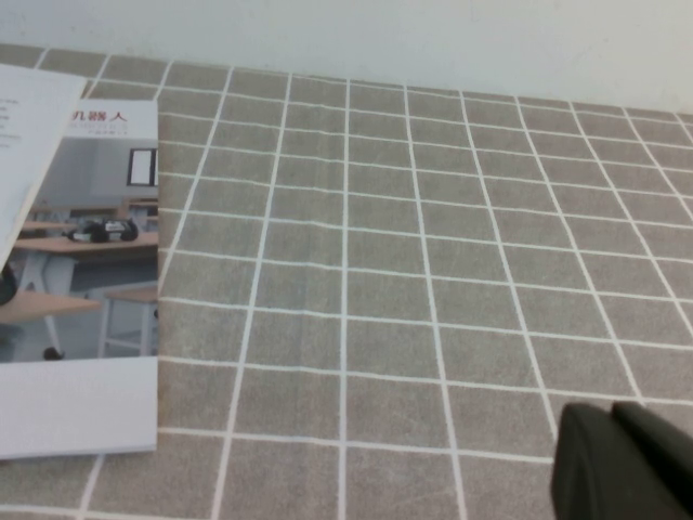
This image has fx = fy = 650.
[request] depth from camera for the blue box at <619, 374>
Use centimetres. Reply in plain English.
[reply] This photo doesn't show any blue box.
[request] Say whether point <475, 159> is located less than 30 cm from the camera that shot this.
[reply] Nope.
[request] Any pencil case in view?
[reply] Nope.
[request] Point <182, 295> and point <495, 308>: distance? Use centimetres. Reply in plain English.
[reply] Roughly 17.4 cm.
